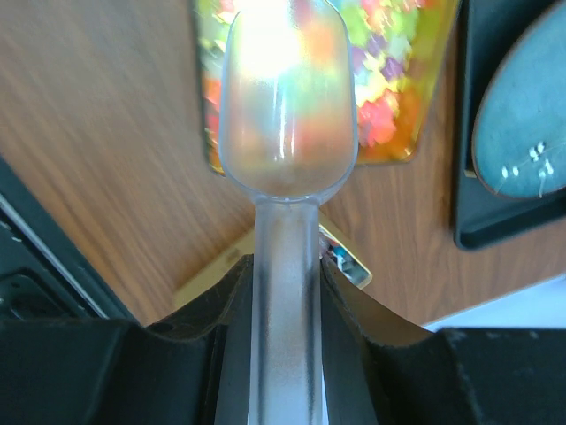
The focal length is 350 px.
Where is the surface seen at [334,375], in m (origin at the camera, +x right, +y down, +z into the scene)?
(0.011, 0.037, 0.082)

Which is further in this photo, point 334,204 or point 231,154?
point 334,204

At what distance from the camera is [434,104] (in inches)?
12.85

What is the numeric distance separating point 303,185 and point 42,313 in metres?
0.354

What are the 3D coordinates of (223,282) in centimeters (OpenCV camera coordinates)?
(-2.1, 2.0, 10.8)

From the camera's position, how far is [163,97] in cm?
26.6

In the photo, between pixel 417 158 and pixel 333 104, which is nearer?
pixel 333 104

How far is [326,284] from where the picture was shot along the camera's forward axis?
109 millimetres

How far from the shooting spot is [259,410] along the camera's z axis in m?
0.119

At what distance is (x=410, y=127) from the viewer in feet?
0.968

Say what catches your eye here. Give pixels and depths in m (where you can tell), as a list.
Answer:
- candies (398, 80): 0.292 m
- clear plastic scoop (288, 97)

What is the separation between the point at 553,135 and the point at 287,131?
1.275 ft

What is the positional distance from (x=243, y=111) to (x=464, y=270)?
18.67 inches

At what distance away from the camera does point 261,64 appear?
0.107m

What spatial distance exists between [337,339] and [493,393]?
4.7 cm

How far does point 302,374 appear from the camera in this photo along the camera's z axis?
0.118 metres

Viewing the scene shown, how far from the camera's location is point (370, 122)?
1.002 feet

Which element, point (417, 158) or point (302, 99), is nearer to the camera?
point (302, 99)
